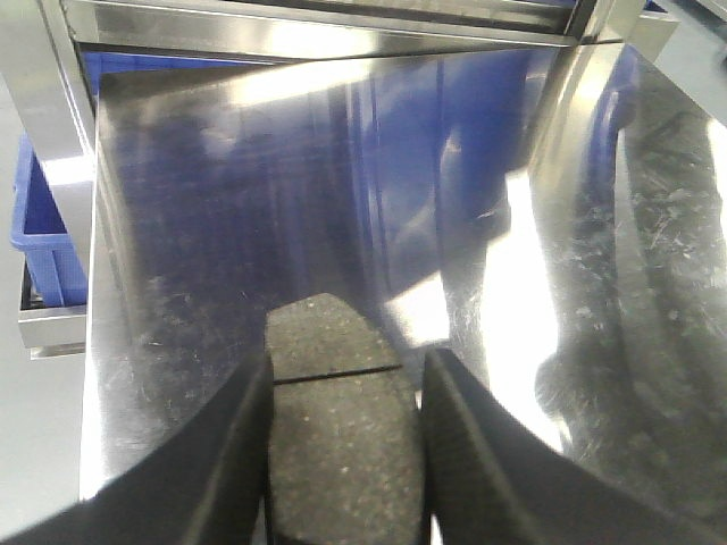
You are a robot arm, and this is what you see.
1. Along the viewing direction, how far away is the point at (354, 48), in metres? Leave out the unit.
0.604
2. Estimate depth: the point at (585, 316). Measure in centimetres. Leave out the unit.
39.8
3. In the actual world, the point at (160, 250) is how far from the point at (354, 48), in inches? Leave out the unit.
13.0
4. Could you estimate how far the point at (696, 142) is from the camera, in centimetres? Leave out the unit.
56.0
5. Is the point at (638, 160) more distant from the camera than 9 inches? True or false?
True.
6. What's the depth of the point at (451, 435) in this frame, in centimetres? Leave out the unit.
9.7
